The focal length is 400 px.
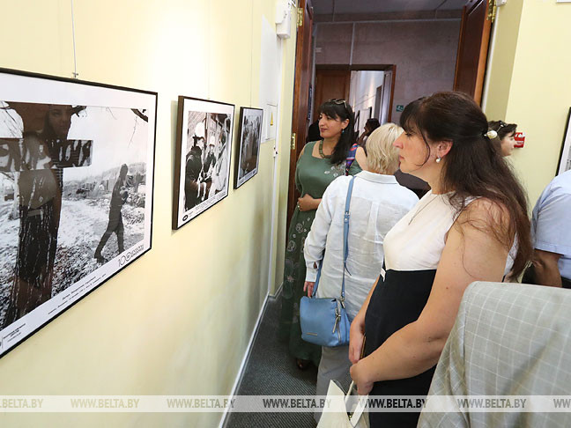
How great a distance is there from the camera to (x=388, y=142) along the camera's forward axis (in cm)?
220

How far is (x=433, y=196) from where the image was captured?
1465mm

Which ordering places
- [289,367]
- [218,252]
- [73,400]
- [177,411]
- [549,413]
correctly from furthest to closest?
[289,367] → [218,252] → [177,411] → [73,400] → [549,413]

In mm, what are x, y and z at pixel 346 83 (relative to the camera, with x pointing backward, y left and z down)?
(-8918, -1315, -2866)

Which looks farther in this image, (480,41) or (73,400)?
(480,41)

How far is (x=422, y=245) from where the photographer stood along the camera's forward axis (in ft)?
4.48

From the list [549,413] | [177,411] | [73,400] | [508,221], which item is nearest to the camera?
[549,413]

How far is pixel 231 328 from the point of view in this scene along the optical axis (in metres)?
2.64

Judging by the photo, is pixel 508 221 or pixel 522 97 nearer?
pixel 508 221

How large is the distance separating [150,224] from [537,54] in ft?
12.9

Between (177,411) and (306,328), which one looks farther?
(306,328)

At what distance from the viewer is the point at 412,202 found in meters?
2.23

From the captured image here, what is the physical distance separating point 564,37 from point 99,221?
427cm

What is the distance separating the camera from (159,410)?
1.45 meters

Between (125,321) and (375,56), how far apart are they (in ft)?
25.5

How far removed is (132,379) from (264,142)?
2.31 meters

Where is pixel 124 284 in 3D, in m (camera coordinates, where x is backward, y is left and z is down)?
(-1.10, 0.46, 0.20)

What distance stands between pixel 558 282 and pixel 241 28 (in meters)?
2.39

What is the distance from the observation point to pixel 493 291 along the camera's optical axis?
71 centimetres

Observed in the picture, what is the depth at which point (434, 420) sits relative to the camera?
75 centimetres

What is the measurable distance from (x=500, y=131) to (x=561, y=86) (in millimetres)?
931

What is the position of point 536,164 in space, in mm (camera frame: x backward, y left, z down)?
(-3887, -2277, -456)

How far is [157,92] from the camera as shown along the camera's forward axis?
1.11m
